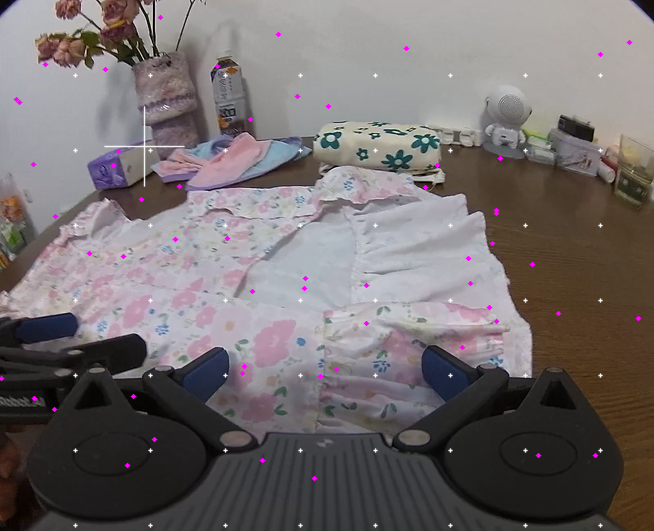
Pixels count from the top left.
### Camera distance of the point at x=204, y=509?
Approximately 0.035 metres

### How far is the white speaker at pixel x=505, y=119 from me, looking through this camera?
Approximately 0.409 metres

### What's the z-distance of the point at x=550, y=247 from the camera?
Approximately 0.225 metres

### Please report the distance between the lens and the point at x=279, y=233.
Approximately 0.259 metres

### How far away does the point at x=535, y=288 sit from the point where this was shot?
Approximately 0.188 metres

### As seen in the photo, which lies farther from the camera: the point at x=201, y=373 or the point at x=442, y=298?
The point at x=442, y=298

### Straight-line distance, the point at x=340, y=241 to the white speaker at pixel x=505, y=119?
Approximately 0.417 metres

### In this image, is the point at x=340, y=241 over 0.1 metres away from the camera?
Yes

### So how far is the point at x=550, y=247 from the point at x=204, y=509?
Approximately 0.302 metres

